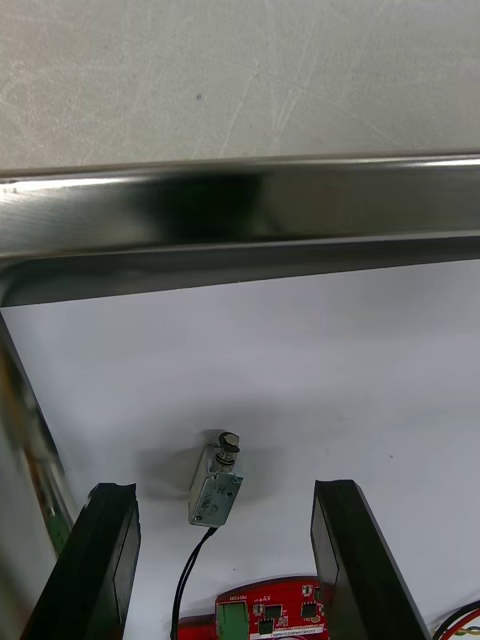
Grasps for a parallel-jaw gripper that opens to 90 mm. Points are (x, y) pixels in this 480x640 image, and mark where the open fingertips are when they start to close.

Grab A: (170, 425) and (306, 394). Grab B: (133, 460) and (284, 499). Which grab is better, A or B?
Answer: B

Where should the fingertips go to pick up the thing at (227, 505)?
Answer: [[161, 459], [269, 484]]

